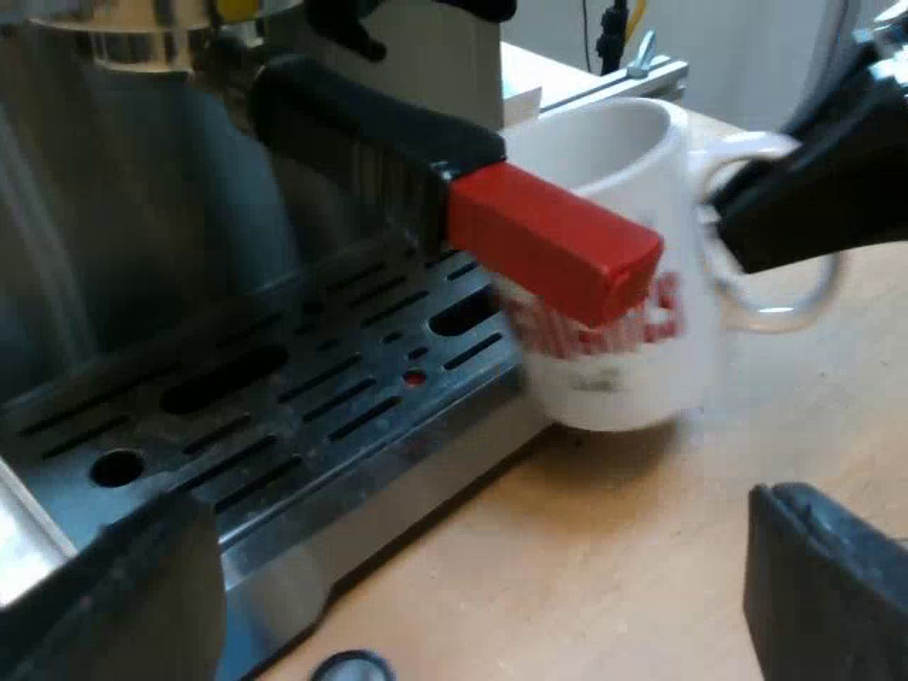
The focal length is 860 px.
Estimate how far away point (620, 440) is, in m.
0.414
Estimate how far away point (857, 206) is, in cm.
26.9
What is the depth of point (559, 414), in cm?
35.1
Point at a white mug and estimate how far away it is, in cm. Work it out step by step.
Location: (626, 375)
Edges: (611, 100), (706, 385)
Span in the image = sqrt((706 - 611)^2 + (385 - 100)^2) = 300 px
Physical span ≈ 11.5 cm
Distance from the camera = focal length * physical span / span in the image = 860 * 11.5 / 300 = 33.0 cm
